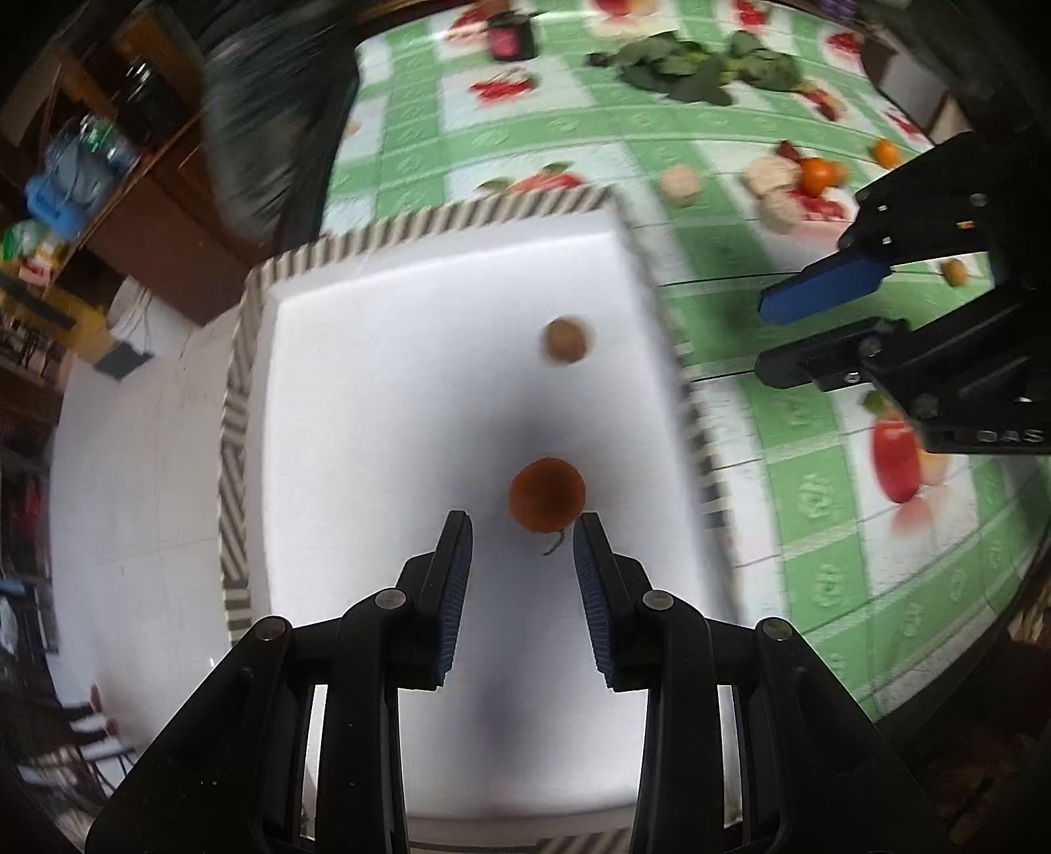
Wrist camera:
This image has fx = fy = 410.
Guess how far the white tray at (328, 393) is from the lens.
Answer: about 20.7 centimeters
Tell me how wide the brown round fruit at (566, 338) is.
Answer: about 2.2 centimeters
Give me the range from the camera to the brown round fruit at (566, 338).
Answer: about 18.4 centimeters
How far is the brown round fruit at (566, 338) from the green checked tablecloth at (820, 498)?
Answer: about 15.7 centimeters
